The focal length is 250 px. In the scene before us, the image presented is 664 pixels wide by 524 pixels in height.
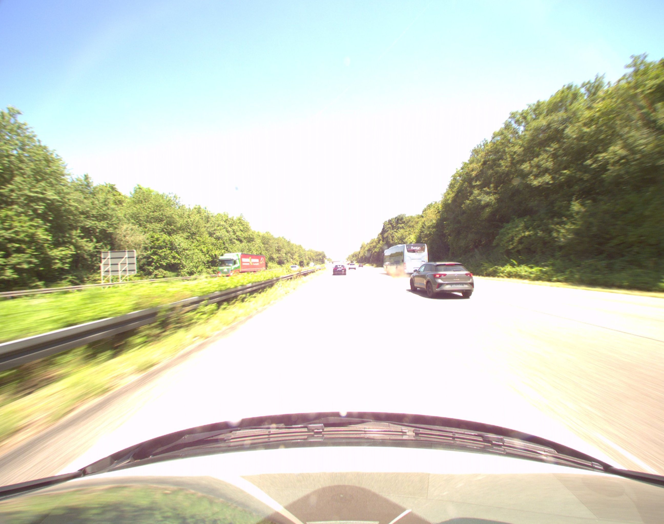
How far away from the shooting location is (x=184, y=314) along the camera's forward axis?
5760 mm

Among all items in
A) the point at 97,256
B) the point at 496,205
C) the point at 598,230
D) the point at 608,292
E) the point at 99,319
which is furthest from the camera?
the point at 97,256

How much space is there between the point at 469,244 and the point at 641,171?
2202cm

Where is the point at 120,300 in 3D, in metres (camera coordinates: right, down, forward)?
(-3.79, 0.69, 4.36)

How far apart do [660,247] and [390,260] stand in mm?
21407

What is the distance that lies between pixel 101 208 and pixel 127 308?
3769 centimetres

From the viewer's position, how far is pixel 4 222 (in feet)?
66.9

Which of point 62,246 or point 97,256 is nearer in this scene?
point 62,246

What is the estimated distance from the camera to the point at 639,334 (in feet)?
16.4

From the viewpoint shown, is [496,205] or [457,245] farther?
[457,245]

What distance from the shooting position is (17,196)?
22.3 meters

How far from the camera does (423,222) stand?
52.6 metres

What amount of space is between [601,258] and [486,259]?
1163 cm

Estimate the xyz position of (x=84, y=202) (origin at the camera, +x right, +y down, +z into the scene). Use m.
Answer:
(-29.37, -6.68, 28.96)

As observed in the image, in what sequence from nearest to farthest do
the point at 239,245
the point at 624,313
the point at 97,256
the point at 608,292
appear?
the point at 624,313 → the point at 608,292 → the point at 97,256 → the point at 239,245

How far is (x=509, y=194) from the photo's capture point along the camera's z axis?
26316mm

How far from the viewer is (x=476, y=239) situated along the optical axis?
36091mm

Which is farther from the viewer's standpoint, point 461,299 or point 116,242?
point 116,242

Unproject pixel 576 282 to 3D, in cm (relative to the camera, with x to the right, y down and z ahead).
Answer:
(1390, 128, 1438)

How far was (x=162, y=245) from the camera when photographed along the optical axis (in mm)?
38096

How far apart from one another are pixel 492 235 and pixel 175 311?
3429 centimetres

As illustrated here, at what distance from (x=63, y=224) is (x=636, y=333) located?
4207 cm

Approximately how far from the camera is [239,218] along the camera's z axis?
3056 inches
